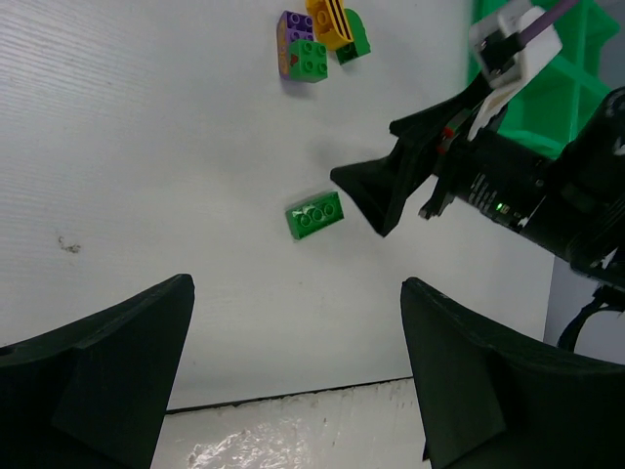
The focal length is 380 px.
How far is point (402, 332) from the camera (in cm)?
50.4
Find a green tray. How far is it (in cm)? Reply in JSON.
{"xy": [548, 114], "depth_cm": 59.4}
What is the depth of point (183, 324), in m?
0.138
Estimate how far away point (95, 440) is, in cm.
8.2
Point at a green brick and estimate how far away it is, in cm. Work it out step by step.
Pixel: (315, 214)
Edge pixels: (308, 200), (321, 228)
Apparent size = √((321 - 308)² + (228 - 200)²) = 31 px
Physical size ≈ 3.3 cm
Distance = focal length · physical size / apparent size = 380 · 3.3 / 31 = 40.5 cm
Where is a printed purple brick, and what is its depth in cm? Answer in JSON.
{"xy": [294, 28], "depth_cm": 35.9}
